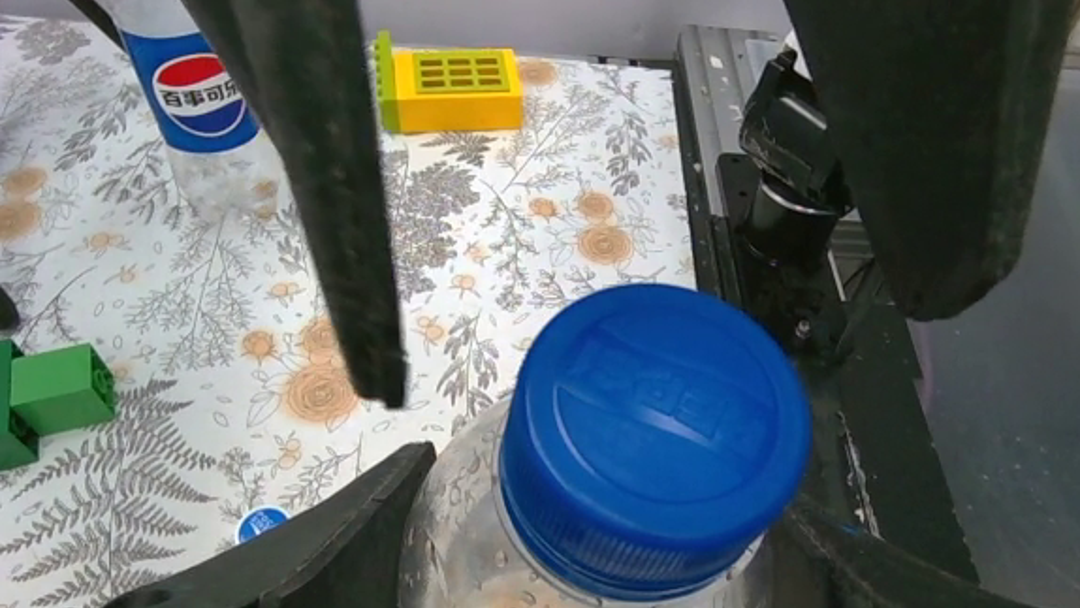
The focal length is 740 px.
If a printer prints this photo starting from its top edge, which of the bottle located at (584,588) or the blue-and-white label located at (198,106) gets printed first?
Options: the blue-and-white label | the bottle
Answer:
the blue-and-white label
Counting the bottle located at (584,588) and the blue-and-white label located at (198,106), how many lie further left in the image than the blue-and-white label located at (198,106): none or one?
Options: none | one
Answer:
none
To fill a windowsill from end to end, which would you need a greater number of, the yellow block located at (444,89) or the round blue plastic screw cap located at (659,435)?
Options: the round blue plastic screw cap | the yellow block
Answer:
the round blue plastic screw cap
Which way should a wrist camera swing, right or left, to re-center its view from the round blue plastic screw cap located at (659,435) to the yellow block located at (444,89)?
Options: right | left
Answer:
left
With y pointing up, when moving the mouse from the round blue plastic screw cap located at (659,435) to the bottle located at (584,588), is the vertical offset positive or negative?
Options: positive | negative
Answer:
negative
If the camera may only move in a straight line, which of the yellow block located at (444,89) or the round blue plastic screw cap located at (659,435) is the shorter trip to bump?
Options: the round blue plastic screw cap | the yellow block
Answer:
the round blue plastic screw cap
